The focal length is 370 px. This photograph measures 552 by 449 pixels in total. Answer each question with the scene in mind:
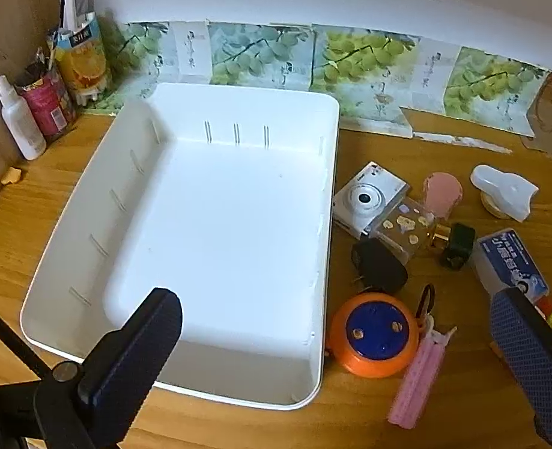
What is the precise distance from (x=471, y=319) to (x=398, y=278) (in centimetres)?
9.2

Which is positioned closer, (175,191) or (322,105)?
(322,105)

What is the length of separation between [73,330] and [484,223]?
46.4 cm

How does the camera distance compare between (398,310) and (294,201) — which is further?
(294,201)

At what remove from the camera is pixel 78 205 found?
0.322m

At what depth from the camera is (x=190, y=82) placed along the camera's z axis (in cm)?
54.5

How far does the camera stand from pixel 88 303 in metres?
0.340

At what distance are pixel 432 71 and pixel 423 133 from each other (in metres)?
0.103

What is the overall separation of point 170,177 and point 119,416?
0.381 metres

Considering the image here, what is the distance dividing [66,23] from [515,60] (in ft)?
2.172

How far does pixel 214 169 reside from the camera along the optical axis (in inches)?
17.26

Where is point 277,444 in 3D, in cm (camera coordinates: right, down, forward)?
(-0.6, 18.7, 27.4)

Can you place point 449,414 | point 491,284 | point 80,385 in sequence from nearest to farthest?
point 80,385 → point 449,414 → point 491,284

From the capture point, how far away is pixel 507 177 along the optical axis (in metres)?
0.376

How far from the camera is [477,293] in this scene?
0.341 meters

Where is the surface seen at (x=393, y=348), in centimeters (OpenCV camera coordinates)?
(9.4, 10.5, 28.3)

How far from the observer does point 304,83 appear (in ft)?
1.740

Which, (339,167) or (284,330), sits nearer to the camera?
(284,330)

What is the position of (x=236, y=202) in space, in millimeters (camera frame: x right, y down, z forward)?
(-44, -24, 411)

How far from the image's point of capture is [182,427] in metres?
0.283

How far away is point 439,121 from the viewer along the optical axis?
487 millimetres

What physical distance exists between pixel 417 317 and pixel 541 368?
26.1 centimetres

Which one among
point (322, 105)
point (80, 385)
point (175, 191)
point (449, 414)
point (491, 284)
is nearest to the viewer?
point (80, 385)
